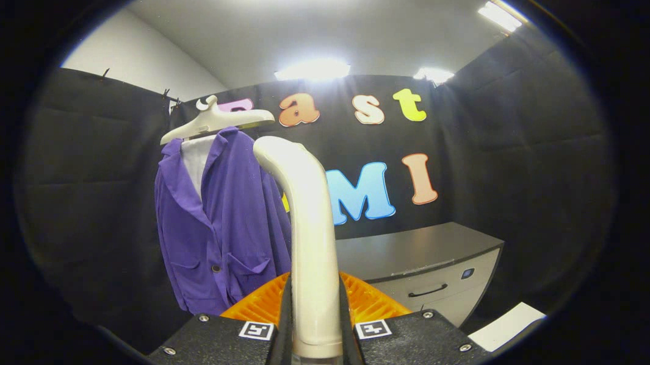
Question: Report the depth value at the spot at (227,102).
[A] 221.0cm
[B] 485.5cm
[C] 100.6cm
Answer: C

Question: Would you say the steamer at (307,234) or the spot at (306,131) is farther from the camera?
[A] the steamer at (307,234)
[B] the spot at (306,131)
Answer: B

Question: Estimate how far the white garment at (196,164) lies from the jacket at (222,228) in the physical scene.
[A] 21.1cm
[B] 11.7cm
Answer: A

Question: Out of the grey cabinet at (436,264) and the white garment at (196,164), which one is the farther away?
[A] the white garment
[B] the grey cabinet
Answer: A

Question: What's the depth to the jacket at (222,228)?
[A] 18.7cm
[B] 40.8cm
Answer: B

